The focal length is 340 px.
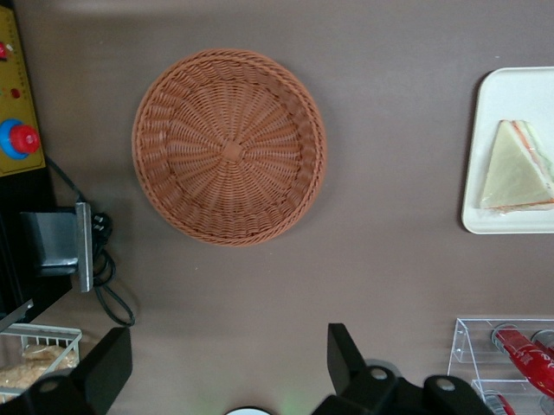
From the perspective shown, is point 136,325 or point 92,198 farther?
point 136,325

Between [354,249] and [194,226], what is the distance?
28.2 centimetres

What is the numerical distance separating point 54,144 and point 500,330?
869mm

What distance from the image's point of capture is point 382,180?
0.56 meters

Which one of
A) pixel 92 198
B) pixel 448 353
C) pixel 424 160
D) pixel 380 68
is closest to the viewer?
pixel 380 68

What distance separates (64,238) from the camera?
546 millimetres

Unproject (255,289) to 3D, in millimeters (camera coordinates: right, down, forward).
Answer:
(-44, 145, 629)

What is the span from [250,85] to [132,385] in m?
0.65

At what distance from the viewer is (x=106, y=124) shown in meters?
0.55

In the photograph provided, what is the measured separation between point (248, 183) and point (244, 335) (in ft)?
1.02

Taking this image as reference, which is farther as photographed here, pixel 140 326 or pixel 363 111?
pixel 140 326

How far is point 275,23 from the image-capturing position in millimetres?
500

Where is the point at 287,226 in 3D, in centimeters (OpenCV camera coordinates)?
(1.3, 2.2, 52.5)

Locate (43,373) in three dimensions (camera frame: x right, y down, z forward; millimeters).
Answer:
(-452, 311, 641)

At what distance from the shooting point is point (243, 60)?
46.5cm

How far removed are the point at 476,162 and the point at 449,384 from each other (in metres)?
0.54

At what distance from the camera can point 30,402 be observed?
0.09 metres

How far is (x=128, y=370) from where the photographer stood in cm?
13.9

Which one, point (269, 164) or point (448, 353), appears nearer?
point (269, 164)

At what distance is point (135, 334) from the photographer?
26.25 inches

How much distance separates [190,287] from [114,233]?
0.17 metres

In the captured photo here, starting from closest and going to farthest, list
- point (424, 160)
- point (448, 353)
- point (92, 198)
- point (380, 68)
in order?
1. point (380, 68)
2. point (424, 160)
3. point (92, 198)
4. point (448, 353)

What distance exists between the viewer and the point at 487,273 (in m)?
0.61
